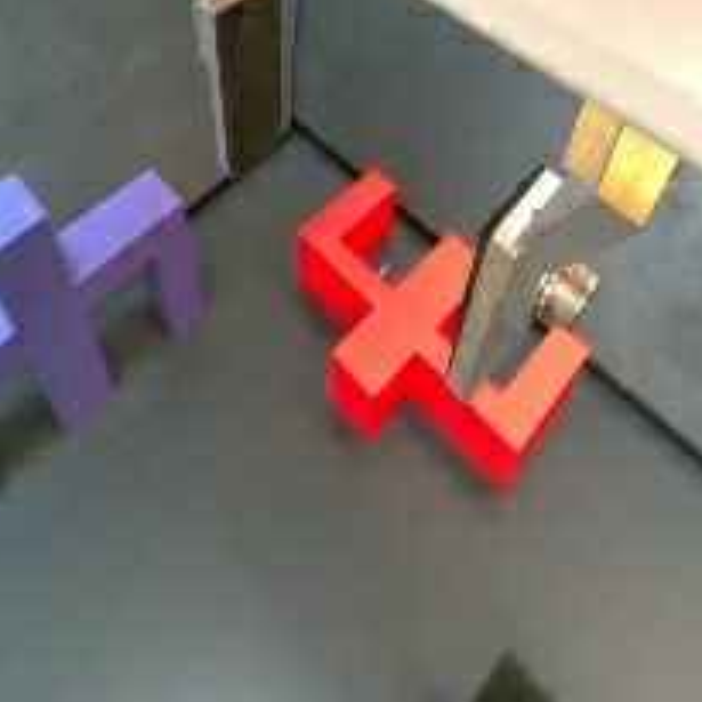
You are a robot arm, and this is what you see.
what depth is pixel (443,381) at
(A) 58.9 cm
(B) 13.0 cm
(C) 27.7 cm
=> C
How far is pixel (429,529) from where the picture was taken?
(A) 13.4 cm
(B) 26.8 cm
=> B
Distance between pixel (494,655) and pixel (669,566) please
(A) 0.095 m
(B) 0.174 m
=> A
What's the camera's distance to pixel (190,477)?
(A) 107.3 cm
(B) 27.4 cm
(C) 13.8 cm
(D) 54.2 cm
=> B
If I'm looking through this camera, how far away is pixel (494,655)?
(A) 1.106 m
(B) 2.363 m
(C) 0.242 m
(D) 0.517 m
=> C
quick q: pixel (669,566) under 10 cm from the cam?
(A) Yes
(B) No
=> B
